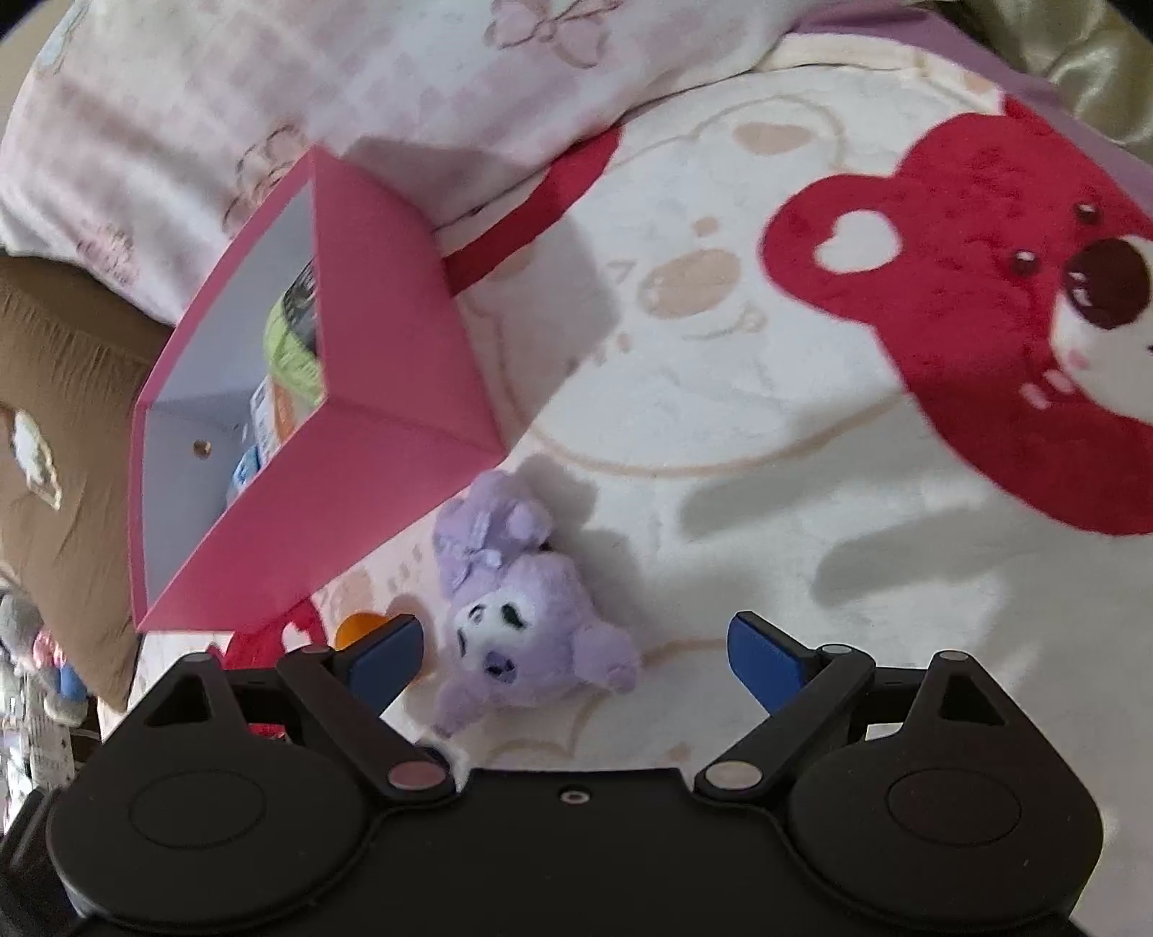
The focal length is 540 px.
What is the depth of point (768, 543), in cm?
18.8
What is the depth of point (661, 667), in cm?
19.9
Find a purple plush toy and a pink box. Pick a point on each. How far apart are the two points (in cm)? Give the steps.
Purple plush toy: pixel (526, 636), depth ≈ 19.7 cm
Pink box: pixel (402, 431), depth ≈ 20.9 cm
Offset in the image plane ≈ 9.4 cm
Depth offset = 20.9 - 19.7 = 1.2 cm
Straight-line distance = √(offset in the image plane² + depth offset²) = √(9.4² + 1.2²) = 9.5 cm
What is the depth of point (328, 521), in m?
0.251
